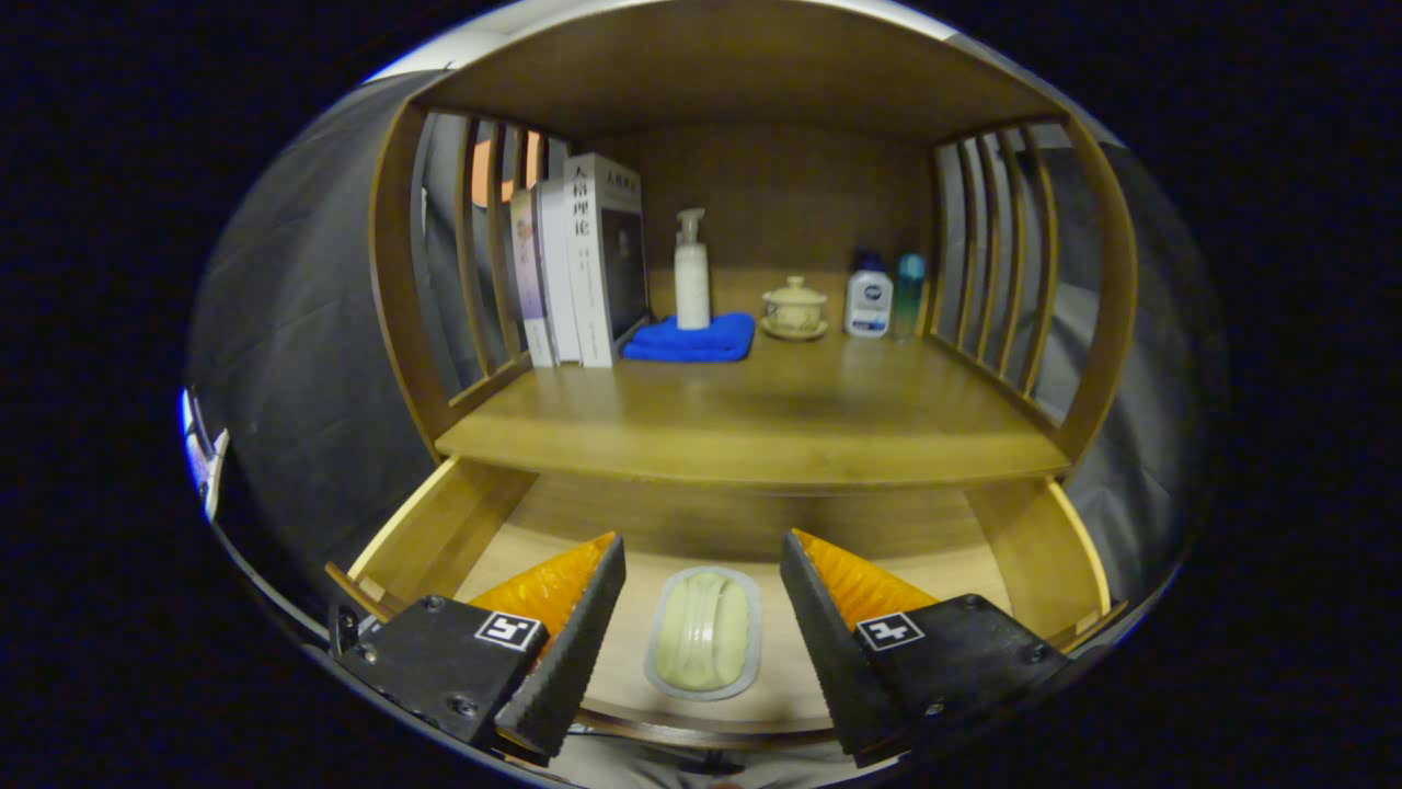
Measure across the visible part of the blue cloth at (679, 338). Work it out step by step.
Physical span ≈ 14.0 cm
Edge pixels: (629, 340), (752, 336)
Span in pixels = √((752 − 629)² + (340 − 336)²) = 123 px
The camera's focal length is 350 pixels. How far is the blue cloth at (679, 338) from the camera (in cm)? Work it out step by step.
Depth = focal length × physical span ÷ span in pixels = 350 × 14.0 ÷ 123 = 39.8 cm
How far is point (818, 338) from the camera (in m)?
0.45
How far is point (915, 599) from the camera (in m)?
0.08
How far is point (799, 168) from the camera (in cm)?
36.7
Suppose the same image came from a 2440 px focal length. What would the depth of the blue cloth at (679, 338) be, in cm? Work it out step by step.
Depth = focal length × physical span ÷ span in pixels = 2440 × 14.0 ÷ 123 = 277.7 cm
